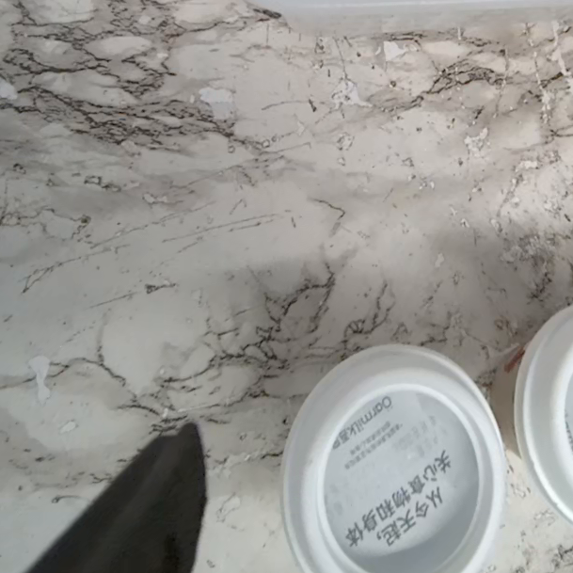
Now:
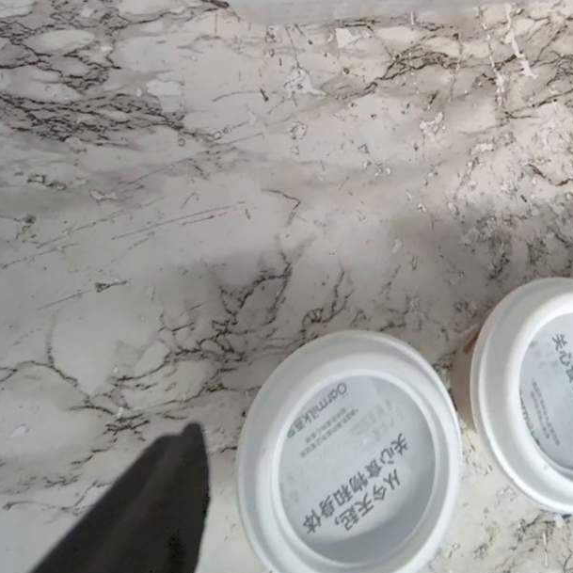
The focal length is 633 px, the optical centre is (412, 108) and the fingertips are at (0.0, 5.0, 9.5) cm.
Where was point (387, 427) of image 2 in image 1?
[430, 444]
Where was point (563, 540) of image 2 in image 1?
out of view
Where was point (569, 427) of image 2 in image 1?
out of view
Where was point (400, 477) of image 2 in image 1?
[442, 495]
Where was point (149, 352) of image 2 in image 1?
[194, 355]
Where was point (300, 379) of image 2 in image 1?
[346, 391]
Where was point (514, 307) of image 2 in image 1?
[560, 329]
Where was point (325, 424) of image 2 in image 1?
[369, 437]
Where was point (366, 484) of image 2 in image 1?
[409, 500]
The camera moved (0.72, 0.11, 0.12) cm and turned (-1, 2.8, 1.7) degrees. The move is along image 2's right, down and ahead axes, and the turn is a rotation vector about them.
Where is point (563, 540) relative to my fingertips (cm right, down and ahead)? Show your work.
Match in image 1: out of view, so can't triangulate
Depth by eye ≈ 27.2 cm
Right of the camera ≈ 6.5 cm
Down from the camera ≈ 17.4 cm
From the fingertips = (right, down, depth) - fingertips = (6.5, 17.4, 27.2) - (0.0, 5.0, 9.5) = (6.5, 12.4, 17.7) cm
Between the fingers? no
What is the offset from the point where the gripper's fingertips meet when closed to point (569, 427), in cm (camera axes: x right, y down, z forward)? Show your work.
Match in image 1: out of view, so can't triangulate
Depth by eye ≈ 21.8 cm
Right of the camera ≈ 5.4 cm
Down from the camera ≈ 10.3 cm
From the fingertips = (right, down, depth) - fingertips = (5.4, 10.3, 21.8) - (0.0, 5.0, 9.5) = (5.4, 5.3, 12.3) cm
Between the fingers? no
